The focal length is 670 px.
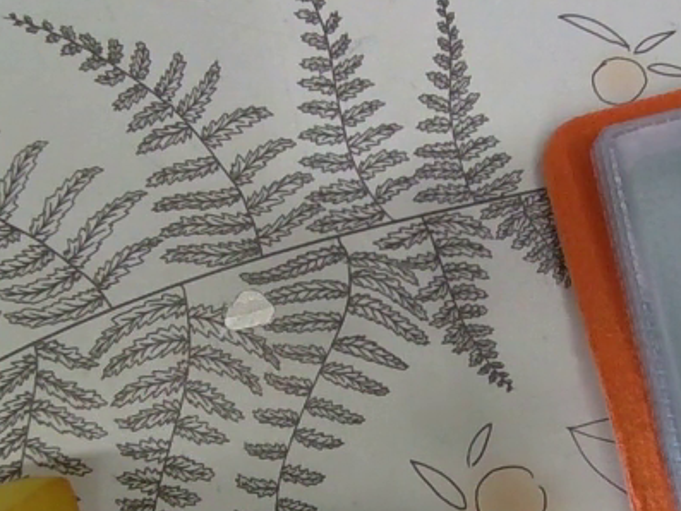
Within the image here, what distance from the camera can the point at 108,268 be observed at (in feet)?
0.351

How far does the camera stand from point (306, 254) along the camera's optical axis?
0.104 meters

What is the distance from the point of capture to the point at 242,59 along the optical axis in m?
0.108

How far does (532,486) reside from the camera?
0.098m

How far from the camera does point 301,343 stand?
103 millimetres

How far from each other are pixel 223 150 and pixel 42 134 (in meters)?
0.029

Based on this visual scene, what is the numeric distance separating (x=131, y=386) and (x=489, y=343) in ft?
0.181

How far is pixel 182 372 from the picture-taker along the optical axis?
10.4cm

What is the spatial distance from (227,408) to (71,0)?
7.0 centimetres

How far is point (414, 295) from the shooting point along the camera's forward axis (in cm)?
10.2

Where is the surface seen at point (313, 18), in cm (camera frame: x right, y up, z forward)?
(-0.4, 3.8, 10.7)

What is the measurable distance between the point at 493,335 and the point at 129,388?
0.184 ft

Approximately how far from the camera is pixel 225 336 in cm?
10.4

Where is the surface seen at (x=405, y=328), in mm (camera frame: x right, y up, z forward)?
(10, -11, 102)

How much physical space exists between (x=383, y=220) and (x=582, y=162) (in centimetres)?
3.2

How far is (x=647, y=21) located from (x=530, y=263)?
4.3 centimetres

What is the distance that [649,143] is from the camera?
0.100 metres

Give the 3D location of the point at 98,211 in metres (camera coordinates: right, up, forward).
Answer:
(-0.038, 0.007, 0.108)
